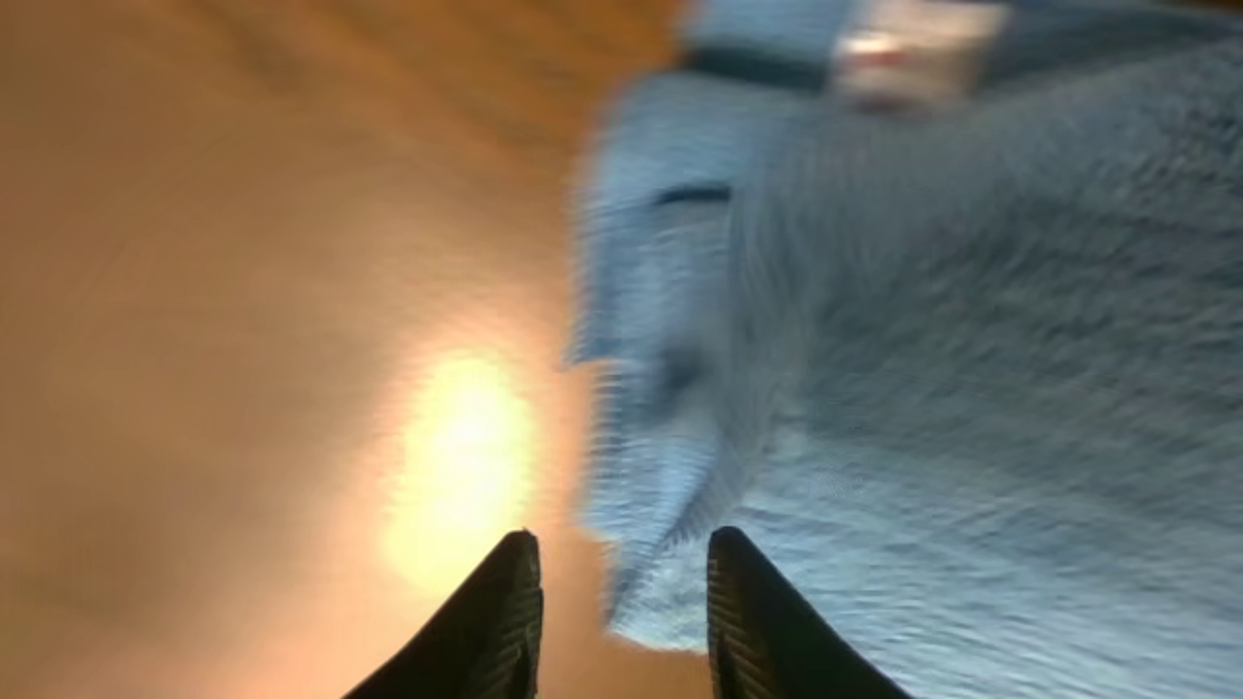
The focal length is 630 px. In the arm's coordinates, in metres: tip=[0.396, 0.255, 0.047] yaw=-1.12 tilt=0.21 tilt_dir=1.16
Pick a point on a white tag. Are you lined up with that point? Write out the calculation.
White tag: at (913, 45)
Spot straight below the gripper: (649, 433)
Error right in the picture ≈ 0.048 m
Error up in the picture ≈ 0.082 m
Picture right, in the arm's axes = (cos(yaw), sin(yaw)) = (cos(-1.12), sin(-1.12)) = (0.436, -0.900)
Picture up, in the arm's axes = (-sin(yaw), cos(yaw)) = (0.900, 0.436)
Move = error right × picture right + error up × picture up = 0.048 × (0.436, -0.900) + 0.082 × (0.900, 0.436) = (0.095, -0.007) m
Goal = tip + move = (0.396, 0.255) + (0.095, -0.007) = (0.491, 0.248) m
Distance to move = √(0.095² + (-0.007)²) = 0.095 m
Lined up (within 0.02 m)? 0.095 ≥ 0.02, so no
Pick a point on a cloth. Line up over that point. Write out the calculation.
Cloth: at (913, 319)
Spot straight below the gripper: (649, 433)
Error right in the picture ≈ 0.055 m
Error up in the picture ≈ 0.030 m
Picture right, in the arm's axes = (cos(yaw), sin(yaw)) = (cos(-1.12), sin(-1.12)) = (0.436, -0.900)
Picture up, in the arm's axes = (-sin(yaw), cos(yaw)) = (0.900, 0.436)
Move = error right × picture right + error up × picture up = 0.055 × (0.436, -0.900) + 0.030 × (0.900, 0.436) = (0.051, -0.036) m
Goal = tip + move = (0.396, 0.255) + (0.051, -0.036) = (0.447, 0.219) m
Distance to move = √(0.051² + (-0.036)²) = 0.062 m
Lined up already (within 0.02 m)? 0.062 ≥ 0.02, so no
